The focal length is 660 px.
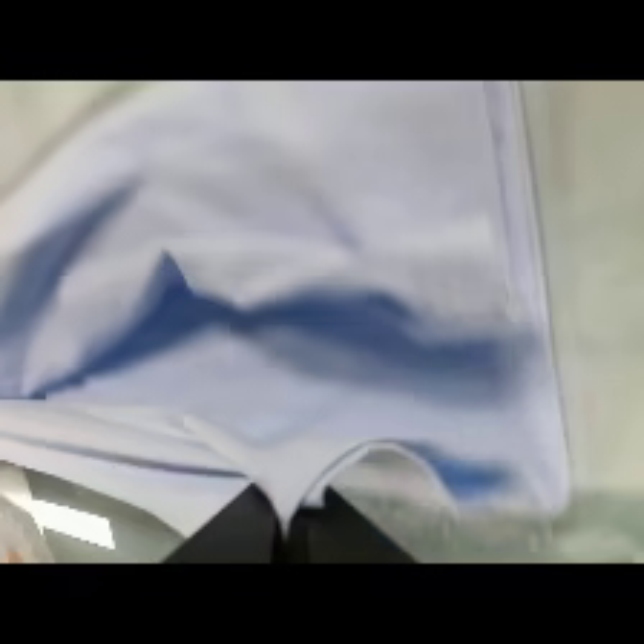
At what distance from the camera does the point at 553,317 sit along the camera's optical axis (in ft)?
0.717

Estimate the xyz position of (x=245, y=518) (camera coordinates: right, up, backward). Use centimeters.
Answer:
(-0.8, -3.7, -15.2)

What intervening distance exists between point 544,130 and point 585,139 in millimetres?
13

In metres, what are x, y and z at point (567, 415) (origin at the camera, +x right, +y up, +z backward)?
(0.098, -0.020, -0.224)

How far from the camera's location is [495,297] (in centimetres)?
23.1

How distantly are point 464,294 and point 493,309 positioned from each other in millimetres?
12

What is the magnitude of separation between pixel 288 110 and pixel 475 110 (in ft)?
0.254

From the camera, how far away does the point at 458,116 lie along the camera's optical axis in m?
0.222

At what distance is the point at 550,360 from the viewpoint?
224 mm

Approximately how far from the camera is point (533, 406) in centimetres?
23.2

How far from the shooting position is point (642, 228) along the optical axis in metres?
0.192

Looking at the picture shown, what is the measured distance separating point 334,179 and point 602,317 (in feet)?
0.364

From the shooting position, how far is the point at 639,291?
198 millimetres

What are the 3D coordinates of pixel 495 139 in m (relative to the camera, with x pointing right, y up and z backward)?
(0.071, 0.071, -0.216)

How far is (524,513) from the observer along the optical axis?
0.245 m

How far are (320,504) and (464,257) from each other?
115mm

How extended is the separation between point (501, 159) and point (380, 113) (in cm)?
4.9

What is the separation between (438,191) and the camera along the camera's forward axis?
0.235 m
